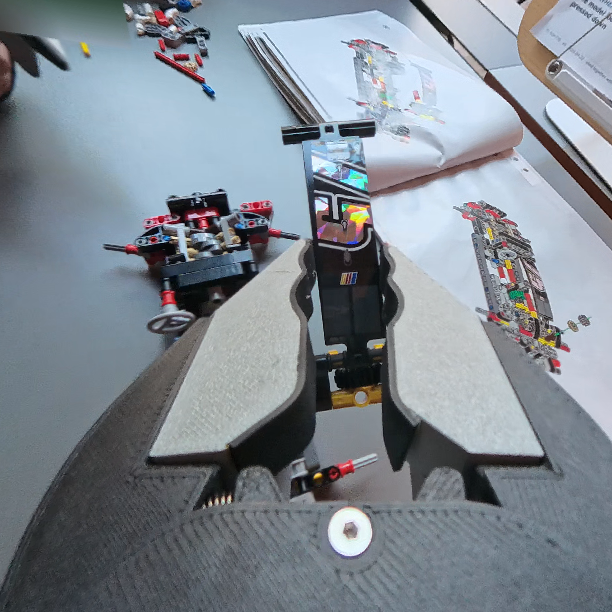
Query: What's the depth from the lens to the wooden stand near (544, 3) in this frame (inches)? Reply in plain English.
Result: The z-distance from the camera to the wooden stand near (544, 3) is 11.7 inches.
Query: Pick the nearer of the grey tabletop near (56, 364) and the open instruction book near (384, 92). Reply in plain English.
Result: Of the grey tabletop near (56, 364) and the open instruction book near (384, 92), the camera is closer to the grey tabletop.
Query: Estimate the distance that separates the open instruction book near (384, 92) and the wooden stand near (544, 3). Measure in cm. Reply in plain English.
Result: The vector from the open instruction book near (384, 92) to the wooden stand near (544, 3) has a length of 16.7 centimetres.
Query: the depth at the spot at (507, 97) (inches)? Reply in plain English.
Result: In this image, the depth of the spot at (507, 97) is roughly 15.4 inches.
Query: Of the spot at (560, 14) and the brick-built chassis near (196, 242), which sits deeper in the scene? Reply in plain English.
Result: In terms of distance to the camera, between the spot at (560, 14) and the brick-built chassis near (196, 242) the larger belongs to the spot at (560, 14).
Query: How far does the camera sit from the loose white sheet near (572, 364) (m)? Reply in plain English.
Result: Seen from the camera, the loose white sheet near (572, 364) lies at a depth of 0.250 metres.
